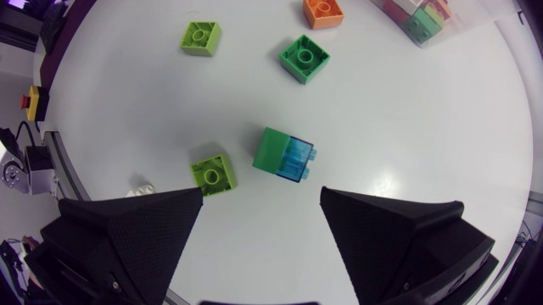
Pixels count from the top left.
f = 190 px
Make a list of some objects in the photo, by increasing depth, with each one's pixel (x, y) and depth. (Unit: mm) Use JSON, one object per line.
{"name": "green and blue block", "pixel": [279, 153], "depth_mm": 142}
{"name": "lime green toy block", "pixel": [273, 143], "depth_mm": 142}
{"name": "orange toy block", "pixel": [320, 13], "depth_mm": 154}
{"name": "green toy block", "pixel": [303, 58], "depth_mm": 160}
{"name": "green toy block", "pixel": [215, 174], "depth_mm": 165}
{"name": "green toy block", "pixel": [199, 37], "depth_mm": 168}

